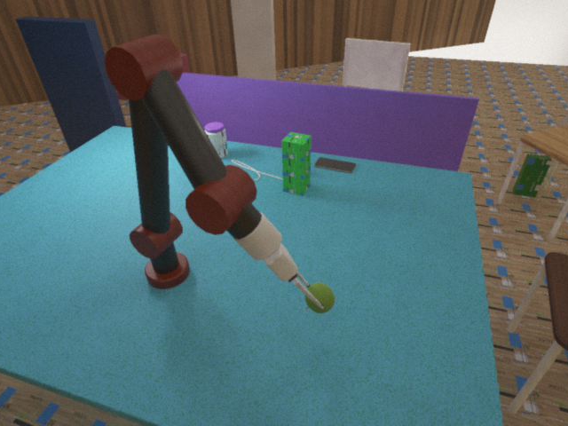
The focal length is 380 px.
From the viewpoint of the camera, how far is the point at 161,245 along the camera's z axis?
896mm

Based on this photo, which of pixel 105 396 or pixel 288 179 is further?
pixel 288 179

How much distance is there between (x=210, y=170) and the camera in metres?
0.624

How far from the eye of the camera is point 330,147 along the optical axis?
1.905 meters

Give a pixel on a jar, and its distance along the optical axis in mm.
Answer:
(217, 138), 1471 mm

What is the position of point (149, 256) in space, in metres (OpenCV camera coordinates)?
(-0.329, 0.107, 0.923)

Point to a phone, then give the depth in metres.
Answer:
(335, 165), 1.451 metres

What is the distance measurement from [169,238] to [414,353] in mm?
624

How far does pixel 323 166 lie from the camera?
1447 millimetres

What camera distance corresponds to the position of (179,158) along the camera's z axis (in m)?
0.633

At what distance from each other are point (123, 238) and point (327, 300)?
69.8cm

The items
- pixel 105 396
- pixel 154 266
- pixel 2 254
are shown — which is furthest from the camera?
pixel 2 254

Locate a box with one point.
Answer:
(296, 163)

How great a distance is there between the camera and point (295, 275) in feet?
2.300

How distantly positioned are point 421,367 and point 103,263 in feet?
2.838

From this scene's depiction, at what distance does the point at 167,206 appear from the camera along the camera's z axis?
0.859 meters

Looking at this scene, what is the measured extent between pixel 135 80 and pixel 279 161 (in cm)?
91.7

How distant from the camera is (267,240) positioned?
67.4 cm

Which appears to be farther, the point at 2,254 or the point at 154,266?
the point at 2,254

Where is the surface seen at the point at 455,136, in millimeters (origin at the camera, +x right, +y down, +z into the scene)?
(768, -344, 1675)
